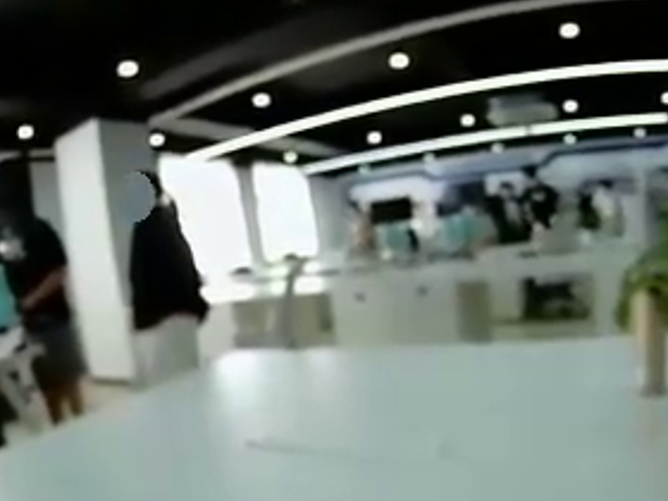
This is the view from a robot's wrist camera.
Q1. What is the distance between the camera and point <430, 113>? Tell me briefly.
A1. Around 480.0 cm.

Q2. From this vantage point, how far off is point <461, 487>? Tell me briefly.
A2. It's 49.4 cm away.

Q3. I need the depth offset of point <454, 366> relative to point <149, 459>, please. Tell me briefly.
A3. 31.4 cm farther.

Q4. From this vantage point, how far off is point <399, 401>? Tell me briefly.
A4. Around 81.1 cm.

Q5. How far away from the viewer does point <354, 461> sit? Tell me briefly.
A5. It's 60.2 cm away.

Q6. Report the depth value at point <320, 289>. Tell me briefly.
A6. 307.4 cm or so.

